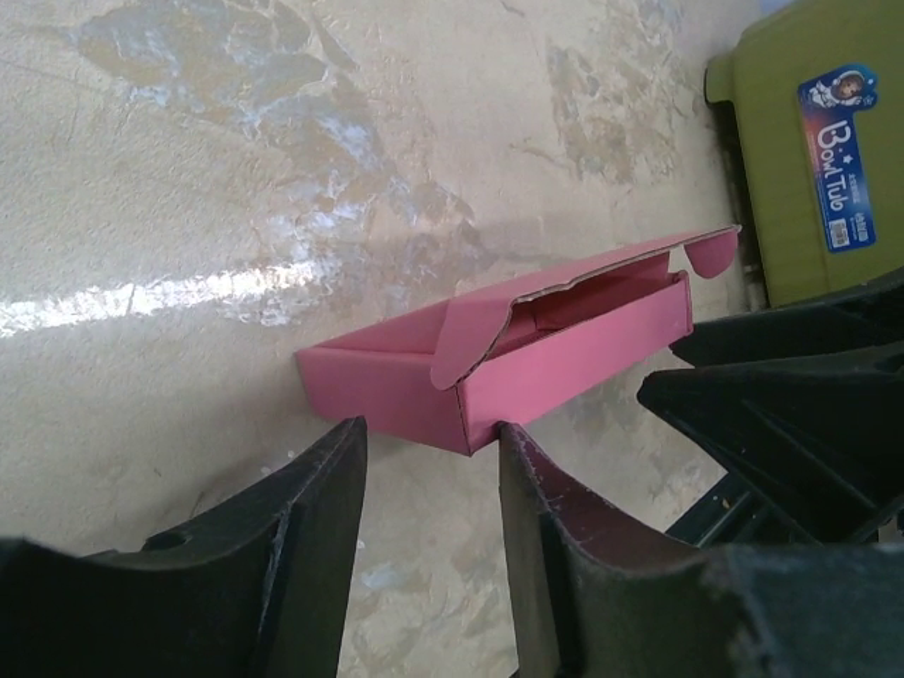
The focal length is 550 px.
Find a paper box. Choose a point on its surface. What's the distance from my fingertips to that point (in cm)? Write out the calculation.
Where the fingertips would meet: at (430, 434), depth ≈ 14.8 cm
Paper box: at (565, 360), depth ≈ 16.4 cm
Ahead = object depth - fingertip depth = 16.4 - 14.8 = 1.6 cm
Right of the fingertips ≈ 3.9 cm
Down from the fingertips ≈ -1.9 cm
Total distance = sqrt(ahead^2 + right^2 + down^2) = sqrt(1.6^2 + 3.9^2 + (-1.9)^2) = 4.6 cm
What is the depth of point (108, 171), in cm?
16.2
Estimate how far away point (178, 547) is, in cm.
6.9
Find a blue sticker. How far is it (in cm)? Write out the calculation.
Location: (836, 120)
Opposite edges: (835, 69), (860, 248)
Apparent span = sqrt((860 - 835)^2 + (248 - 69)^2) = 181 px
Actual span ≈ 12.1 cm
Distance from the camera = focal length * actual span / apparent span = 550 * 12.1 / 181 = 36.8 cm
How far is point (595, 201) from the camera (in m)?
0.32
